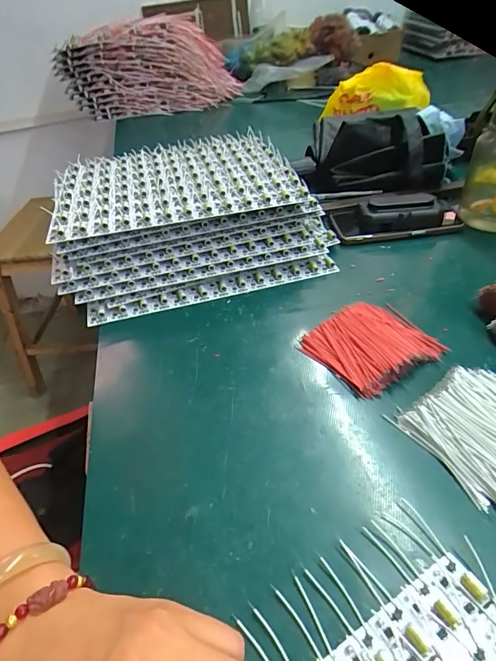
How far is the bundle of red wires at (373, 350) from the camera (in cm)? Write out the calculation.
Edge pixels: (299, 347), (447, 349)
True size ~ 13.8 cm
Size in pixels = sqrt((447 - 299)**2 + (349 - 347)**2) = 148 px
Focal length ~ 400 px
Distance from the camera = focal length * true size / size in pixels = 400 * 13.8 / 148 = 37.3 cm
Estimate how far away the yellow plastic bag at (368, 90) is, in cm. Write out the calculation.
Edge pixels: (325, 104), (430, 95)
True size ~ 19.8 cm
Size in pixels = sqrt((430 - 325)**2 + (104 - 95)**2) = 105 px
Distance from the camera = focal length * true size / size in pixels = 400 * 19.8 / 105 = 75.4 cm
